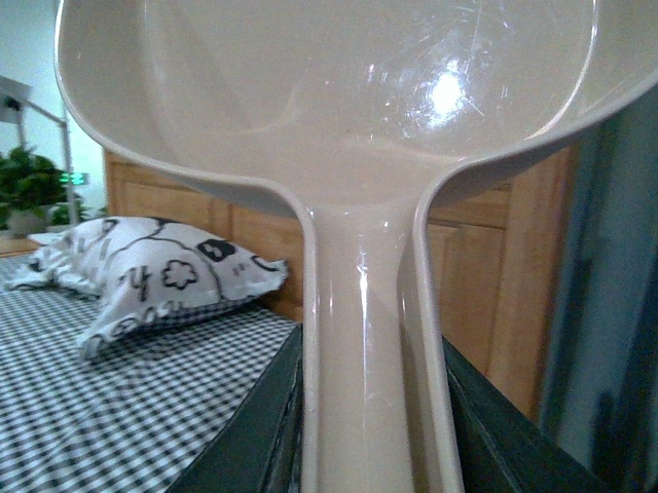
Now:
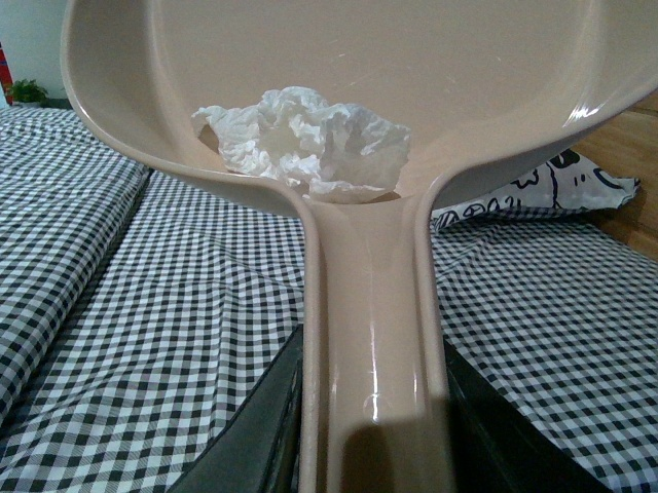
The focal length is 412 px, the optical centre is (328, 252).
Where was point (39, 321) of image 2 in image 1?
out of view
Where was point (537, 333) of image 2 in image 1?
hidden
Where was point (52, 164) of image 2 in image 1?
out of view
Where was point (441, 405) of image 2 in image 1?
on the gripper
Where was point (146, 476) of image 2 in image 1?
out of view
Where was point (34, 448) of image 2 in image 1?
out of view
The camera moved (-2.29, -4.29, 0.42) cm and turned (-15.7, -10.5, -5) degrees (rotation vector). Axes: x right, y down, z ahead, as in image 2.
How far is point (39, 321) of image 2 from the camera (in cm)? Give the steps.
Match in image 1: out of view, so can't triangulate
Depth ≈ 47.9 cm
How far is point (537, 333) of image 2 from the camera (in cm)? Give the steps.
Match in image 1: hidden, so can't triangulate
Depth ≈ 58.1 cm
